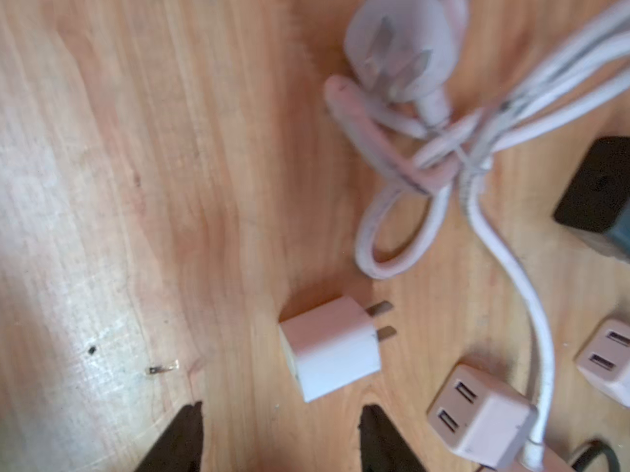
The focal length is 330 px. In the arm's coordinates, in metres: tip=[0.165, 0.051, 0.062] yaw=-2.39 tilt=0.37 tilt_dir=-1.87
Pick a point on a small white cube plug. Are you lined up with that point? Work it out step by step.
Small white cube plug: at (329, 351)
Where the gripper would land: (238, 327)
Error right in the picture ≈ 0.030 m
Error up in the picture ≈ -0.001 m
Picture right, in the arm's axes = (cos(yaw), sin(yaw)) = (cos(-2.39), sin(-2.39)) = (-0.731, -0.683)
Picture up, in the arm's axes = (-sin(yaw), cos(yaw)) = (0.683, -0.731)
Move = error right × picture right + error up × picture up = 0.030 × (-0.731, -0.683) + (-0.001) × (0.683, -0.731) = (-0.023, -0.020) m
Goal = tip + move = (0.165, 0.051) + (-0.023, -0.020) = (0.142, 0.031) m
Distance to move = √((-0.023)² + (-0.020)²) = 0.030 m
Lined up (within 0.02 m)? 0.030 ≥ 0.02, so no
